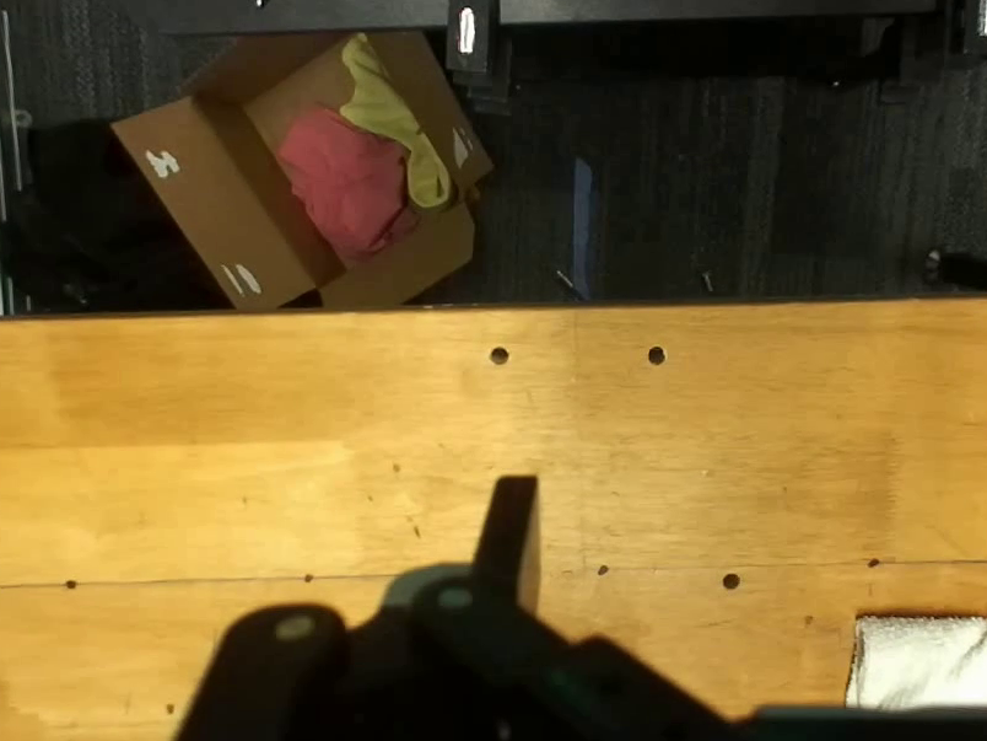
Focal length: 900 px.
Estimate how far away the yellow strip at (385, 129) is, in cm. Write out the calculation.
Physical span ≈ 21.4 cm
Edge pixels: (340, 53), (433, 208)
Span in pixels = √((433 − 340)² + (208 − 53)²) = 181 px
Distance = focal length × physical span / span in pixels = 900 × 21.4 / 181 = 106.4 cm
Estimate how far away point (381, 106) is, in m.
1.12
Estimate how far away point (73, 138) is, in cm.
116.2
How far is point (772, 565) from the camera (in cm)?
48.8
